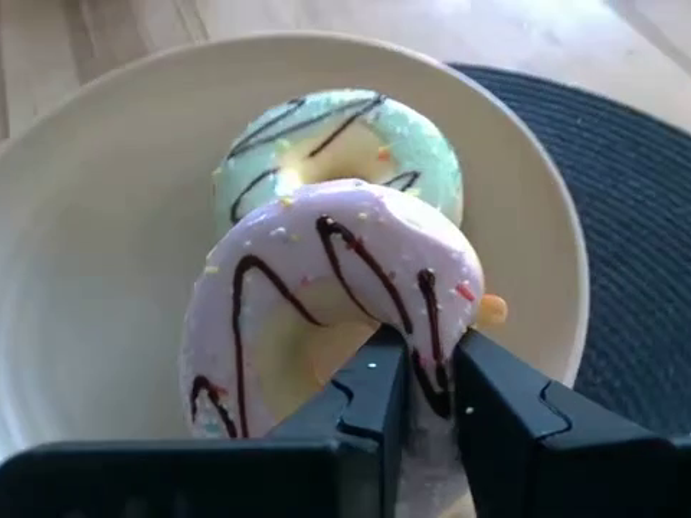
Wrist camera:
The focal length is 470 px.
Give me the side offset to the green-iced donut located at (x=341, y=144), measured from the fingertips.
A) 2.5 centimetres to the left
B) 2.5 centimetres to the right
A
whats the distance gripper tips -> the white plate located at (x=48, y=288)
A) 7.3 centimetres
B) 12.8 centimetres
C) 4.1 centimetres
B
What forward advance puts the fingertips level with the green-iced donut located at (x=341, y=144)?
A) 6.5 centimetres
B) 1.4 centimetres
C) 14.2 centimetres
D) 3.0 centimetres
A
